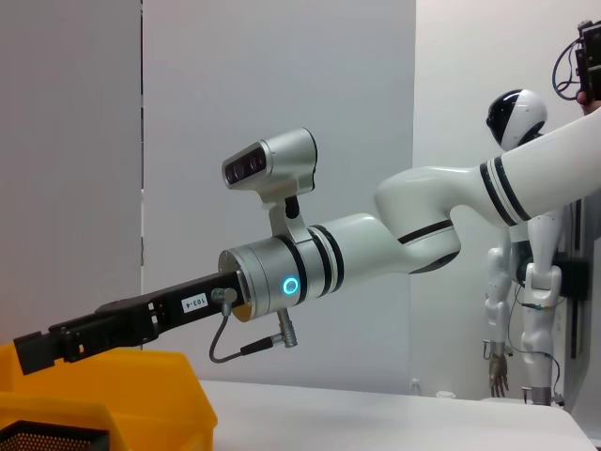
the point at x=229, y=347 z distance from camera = 86.6 cm
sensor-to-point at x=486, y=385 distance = 258.1 cm
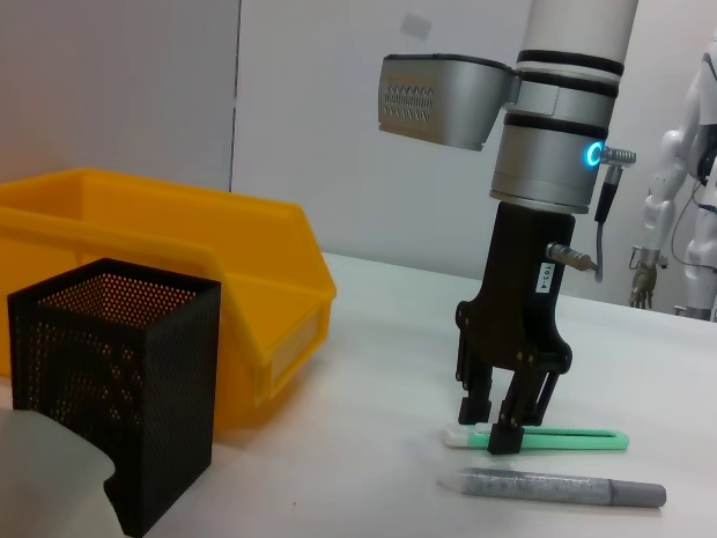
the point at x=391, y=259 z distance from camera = 84.9 cm
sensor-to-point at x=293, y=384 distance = 50.8 cm
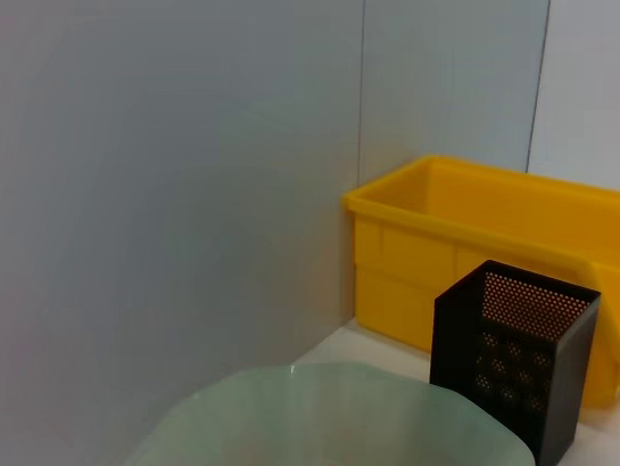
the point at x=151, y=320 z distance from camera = 40.7 cm
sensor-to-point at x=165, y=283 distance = 40.9 cm
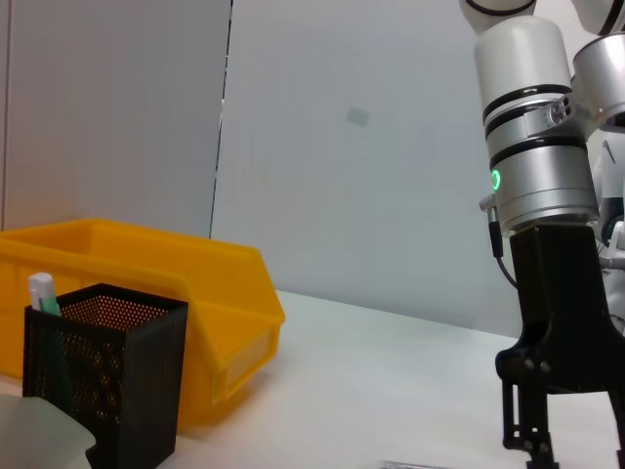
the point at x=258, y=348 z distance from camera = 51.0 cm
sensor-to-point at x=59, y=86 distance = 54.2 cm
